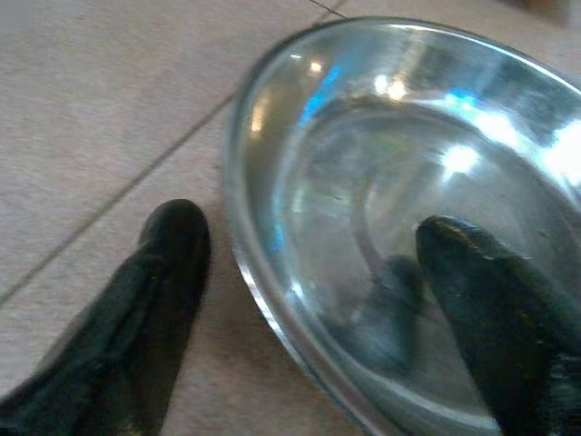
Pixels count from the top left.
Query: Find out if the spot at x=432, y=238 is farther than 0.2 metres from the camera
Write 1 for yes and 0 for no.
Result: 0
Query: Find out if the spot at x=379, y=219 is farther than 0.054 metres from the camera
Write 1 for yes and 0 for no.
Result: 1
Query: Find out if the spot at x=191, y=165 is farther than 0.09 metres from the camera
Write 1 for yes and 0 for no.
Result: 1
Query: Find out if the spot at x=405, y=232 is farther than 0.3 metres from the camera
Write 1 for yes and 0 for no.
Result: 0
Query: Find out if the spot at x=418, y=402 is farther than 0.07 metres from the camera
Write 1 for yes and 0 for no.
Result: 1
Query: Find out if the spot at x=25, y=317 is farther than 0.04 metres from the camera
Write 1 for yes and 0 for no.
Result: 1
